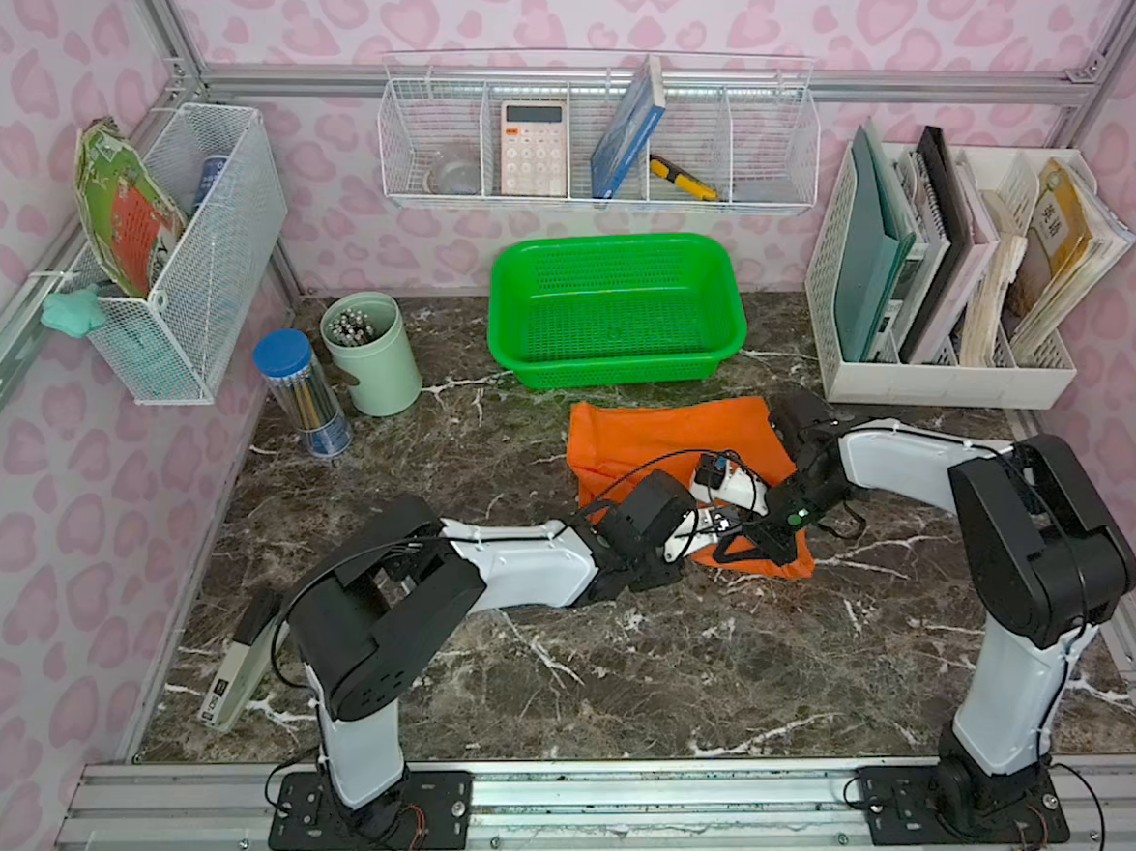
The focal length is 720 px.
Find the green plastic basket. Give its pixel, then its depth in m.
(579, 310), 1.208 m
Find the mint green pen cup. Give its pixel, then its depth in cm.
(366, 327), 95.4 cm
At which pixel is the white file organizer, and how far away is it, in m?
(898, 271), 0.883 m
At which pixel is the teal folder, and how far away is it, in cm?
(877, 253), 88.2 cm
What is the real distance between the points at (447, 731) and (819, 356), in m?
0.738
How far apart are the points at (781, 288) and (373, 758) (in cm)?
93.8
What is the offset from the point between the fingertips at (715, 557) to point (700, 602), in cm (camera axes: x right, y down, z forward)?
-2.1, 5.1, -1.4
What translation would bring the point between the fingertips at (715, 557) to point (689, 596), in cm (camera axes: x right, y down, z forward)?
-3.4, 4.6, -0.9
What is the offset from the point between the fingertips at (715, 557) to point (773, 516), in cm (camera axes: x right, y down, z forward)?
5.5, -6.9, -7.3
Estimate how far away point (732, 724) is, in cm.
80.6
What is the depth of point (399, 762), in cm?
63.7
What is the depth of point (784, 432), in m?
0.854
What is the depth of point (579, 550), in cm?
64.7
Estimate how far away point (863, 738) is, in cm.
79.7
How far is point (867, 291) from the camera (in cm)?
92.8
